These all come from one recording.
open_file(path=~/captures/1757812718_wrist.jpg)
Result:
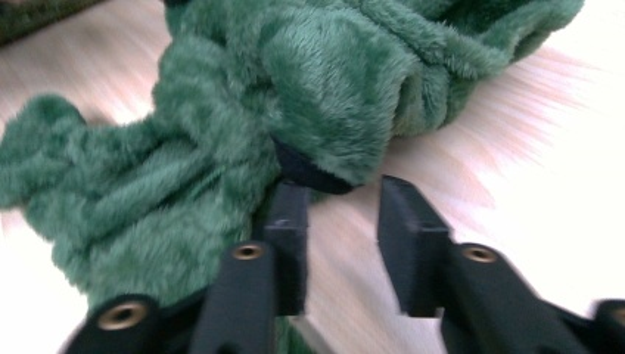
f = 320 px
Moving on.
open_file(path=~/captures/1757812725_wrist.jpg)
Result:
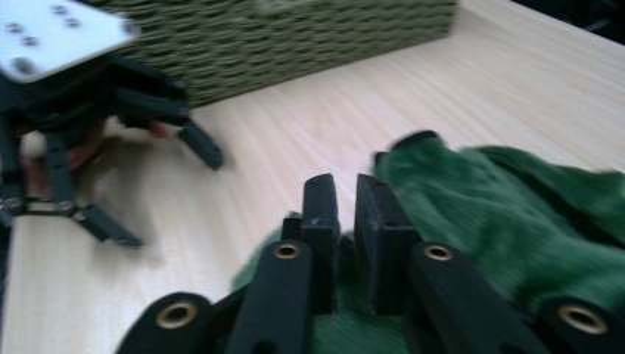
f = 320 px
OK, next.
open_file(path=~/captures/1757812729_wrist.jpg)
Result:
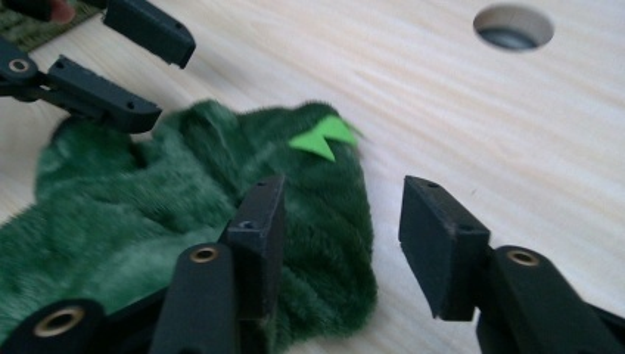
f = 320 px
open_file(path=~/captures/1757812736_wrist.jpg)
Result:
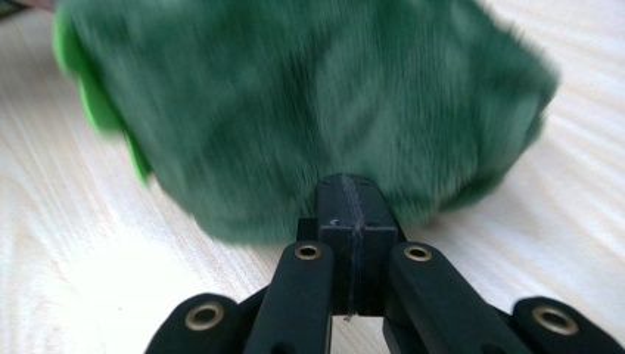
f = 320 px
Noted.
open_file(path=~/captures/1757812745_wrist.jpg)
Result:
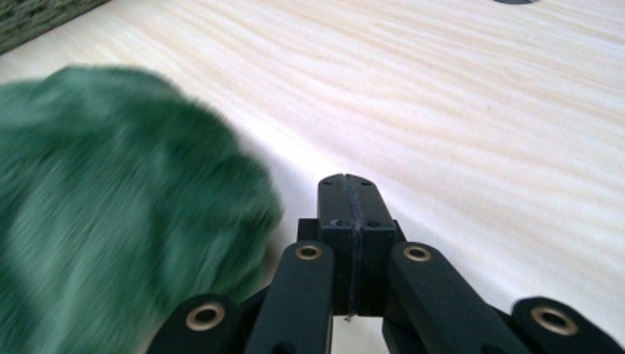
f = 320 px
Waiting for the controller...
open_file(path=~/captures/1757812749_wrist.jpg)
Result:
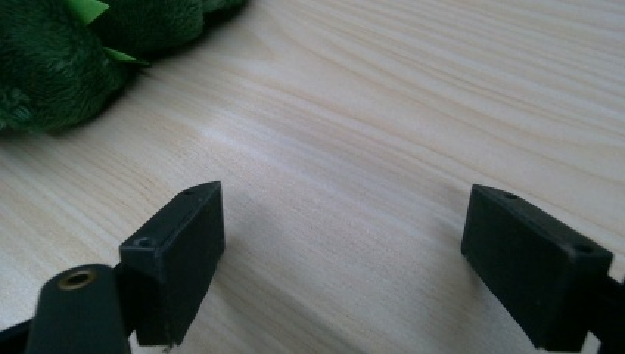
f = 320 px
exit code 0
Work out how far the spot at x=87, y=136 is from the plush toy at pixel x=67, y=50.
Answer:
Around 0.033 metres
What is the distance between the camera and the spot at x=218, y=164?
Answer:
Around 0.118 metres
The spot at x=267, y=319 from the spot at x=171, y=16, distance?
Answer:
Around 0.122 metres
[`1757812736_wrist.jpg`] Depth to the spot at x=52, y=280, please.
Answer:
Around 0.133 metres
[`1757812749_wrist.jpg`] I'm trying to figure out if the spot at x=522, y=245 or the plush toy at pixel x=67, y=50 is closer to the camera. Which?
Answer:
The spot at x=522, y=245
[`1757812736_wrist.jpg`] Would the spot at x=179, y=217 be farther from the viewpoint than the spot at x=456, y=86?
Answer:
Yep
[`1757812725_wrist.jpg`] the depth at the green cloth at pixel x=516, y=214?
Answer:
Around 0.163 metres
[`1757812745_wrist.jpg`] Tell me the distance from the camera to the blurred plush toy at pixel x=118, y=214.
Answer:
Around 0.094 metres
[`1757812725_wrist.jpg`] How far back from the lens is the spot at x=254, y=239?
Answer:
Around 0.217 metres
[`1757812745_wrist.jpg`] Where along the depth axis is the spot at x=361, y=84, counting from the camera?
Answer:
Around 0.202 metres
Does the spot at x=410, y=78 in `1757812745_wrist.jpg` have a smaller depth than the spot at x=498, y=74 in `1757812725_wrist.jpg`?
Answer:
Yep
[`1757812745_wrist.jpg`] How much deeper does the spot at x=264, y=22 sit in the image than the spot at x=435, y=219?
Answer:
Around 0.102 metres
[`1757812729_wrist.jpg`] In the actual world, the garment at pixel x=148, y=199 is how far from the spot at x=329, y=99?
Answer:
Around 0.118 metres
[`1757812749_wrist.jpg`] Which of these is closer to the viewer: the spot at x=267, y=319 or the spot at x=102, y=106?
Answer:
The spot at x=267, y=319
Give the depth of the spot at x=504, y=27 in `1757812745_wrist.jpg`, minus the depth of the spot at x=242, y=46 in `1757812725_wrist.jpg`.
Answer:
-0.074 metres
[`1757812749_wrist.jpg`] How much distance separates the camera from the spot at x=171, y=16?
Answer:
Around 0.131 metres
